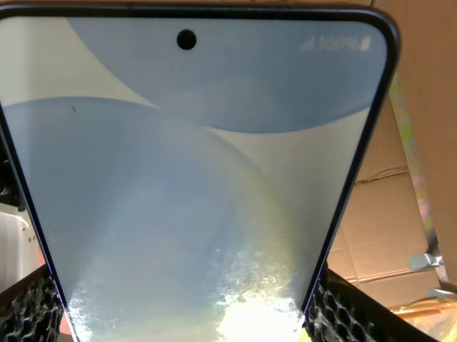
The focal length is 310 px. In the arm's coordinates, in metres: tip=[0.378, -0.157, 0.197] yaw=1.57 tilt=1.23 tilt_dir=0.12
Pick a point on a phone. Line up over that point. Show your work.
Phone: at (185, 113)
Going straight down, the gripper lands at: (188, 280)
Error right in the image ~ 0.015 m
Error up in the image ~ 0.031 m
Image right, in the arm's axes = (cos(yaw), sin(yaw)) = (cos(1.57), sin(1.57)) = (0.001, 1.000)
Image up, in the arm's axes = (-sin(yaw), cos(yaw)) = (-1.000, 0.001)
Move = error right * image right + error up * image up = 0.015 * (0.001, 1.000) + 0.031 * (-1.000, 0.001) = (-0.031, 0.015) m
Target = tip + move = (0.378, -0.157) + (-0.031, 0.015) = (0.347, -0.142) m
Distance to move = sqrt((-0.031)**2 + 0.015**2) = 0.034 m
Already lined up (within 0.02 m)? 0.034 >= 0.02, so no
